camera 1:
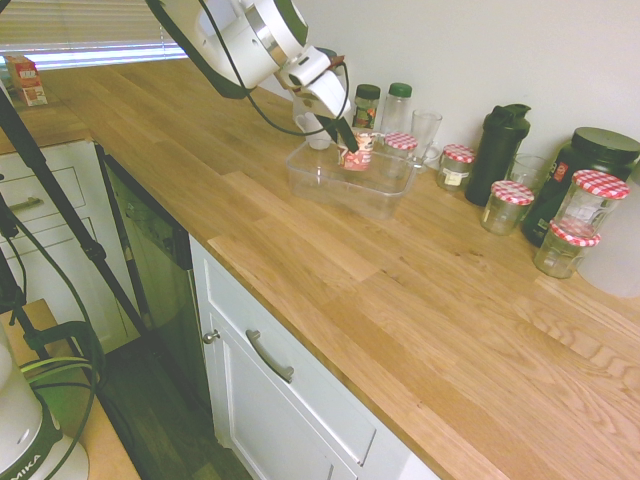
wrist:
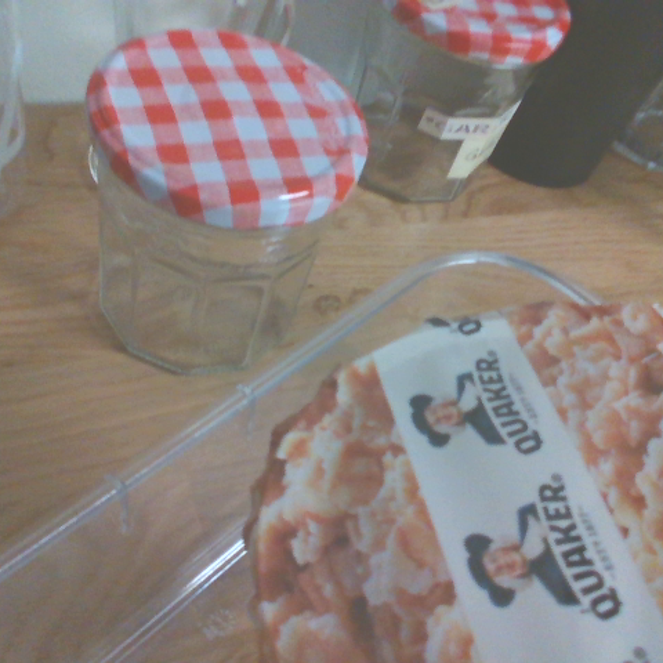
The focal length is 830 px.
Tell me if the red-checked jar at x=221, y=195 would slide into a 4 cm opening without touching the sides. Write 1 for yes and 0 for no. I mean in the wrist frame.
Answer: 0
